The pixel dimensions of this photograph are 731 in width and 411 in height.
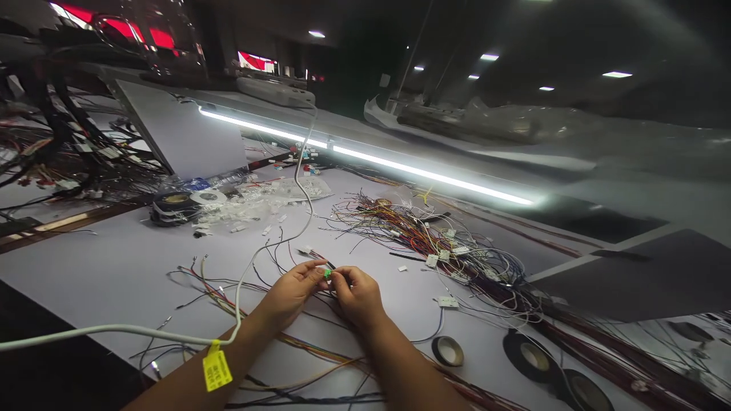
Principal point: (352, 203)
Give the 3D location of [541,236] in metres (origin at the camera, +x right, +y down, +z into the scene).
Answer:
(0.692, 0.160, 0.662)

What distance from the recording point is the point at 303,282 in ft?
0.93

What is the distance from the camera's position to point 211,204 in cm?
46.0

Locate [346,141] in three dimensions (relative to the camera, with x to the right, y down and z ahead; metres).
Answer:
(-0.009, -0.125, 0.270)

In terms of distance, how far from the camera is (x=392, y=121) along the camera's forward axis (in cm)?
26.9

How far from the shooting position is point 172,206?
1.414 ft

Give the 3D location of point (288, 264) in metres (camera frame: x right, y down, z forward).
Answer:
(-0.142, 0.177, 0.396)

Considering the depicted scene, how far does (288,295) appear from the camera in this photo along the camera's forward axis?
0.884 feet

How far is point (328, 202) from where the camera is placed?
24.26 inches

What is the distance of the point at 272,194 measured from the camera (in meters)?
0.54

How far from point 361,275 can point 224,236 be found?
1.156ft

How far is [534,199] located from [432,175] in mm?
127

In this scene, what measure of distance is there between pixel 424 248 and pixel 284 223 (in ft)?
1.28

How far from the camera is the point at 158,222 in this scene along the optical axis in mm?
419

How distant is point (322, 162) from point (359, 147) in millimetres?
653

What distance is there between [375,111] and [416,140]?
0.386 ft

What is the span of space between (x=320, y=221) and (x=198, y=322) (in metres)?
0.34

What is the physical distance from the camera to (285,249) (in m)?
0.42
